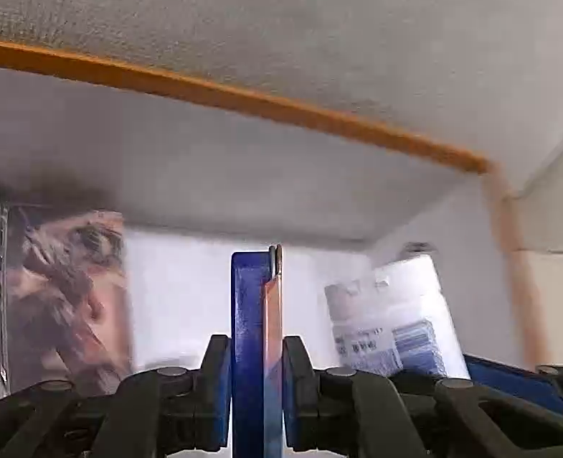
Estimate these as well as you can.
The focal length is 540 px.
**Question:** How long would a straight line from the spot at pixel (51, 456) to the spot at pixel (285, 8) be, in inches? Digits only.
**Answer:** 8.6

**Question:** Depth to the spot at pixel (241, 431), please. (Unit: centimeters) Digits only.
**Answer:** 11.7

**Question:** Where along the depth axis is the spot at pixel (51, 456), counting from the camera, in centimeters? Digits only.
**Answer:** 7.0

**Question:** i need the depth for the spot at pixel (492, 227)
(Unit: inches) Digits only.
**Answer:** 10.7

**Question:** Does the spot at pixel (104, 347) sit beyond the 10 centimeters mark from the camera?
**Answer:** Yep

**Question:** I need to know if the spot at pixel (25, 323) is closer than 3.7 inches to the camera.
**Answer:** Nope

